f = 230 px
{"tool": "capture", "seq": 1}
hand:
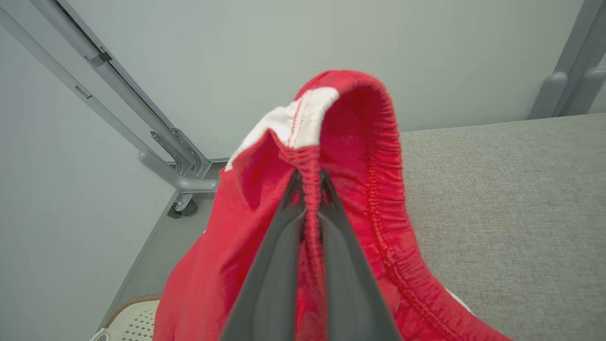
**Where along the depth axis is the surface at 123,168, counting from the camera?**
62.7 cm

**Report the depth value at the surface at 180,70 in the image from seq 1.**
57.4 cm

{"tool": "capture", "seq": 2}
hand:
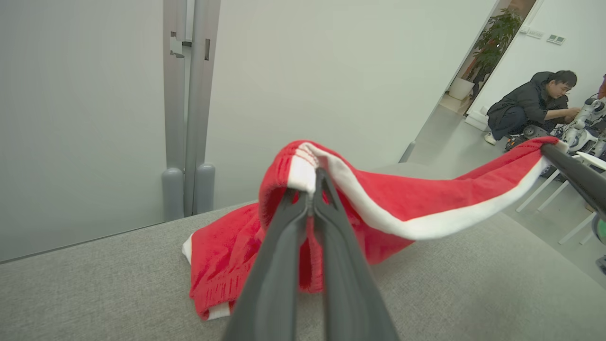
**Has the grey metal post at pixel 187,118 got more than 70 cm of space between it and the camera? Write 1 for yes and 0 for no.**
0

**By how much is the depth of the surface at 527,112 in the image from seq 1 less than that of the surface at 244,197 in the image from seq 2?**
18.2 cm

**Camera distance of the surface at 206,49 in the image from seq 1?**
51.8 cm

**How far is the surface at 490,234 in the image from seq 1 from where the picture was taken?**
17.0 cm

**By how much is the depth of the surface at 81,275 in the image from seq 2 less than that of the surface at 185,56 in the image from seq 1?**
37.0 cm

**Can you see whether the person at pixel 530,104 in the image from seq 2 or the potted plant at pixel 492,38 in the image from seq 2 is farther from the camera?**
The potted plant

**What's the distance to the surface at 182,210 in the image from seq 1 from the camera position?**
76.3 cm

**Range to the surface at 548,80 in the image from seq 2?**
227.4 cm

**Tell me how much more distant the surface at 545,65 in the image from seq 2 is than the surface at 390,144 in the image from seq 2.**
183.8 cm

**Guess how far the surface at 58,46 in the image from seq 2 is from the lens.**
28.4 cm

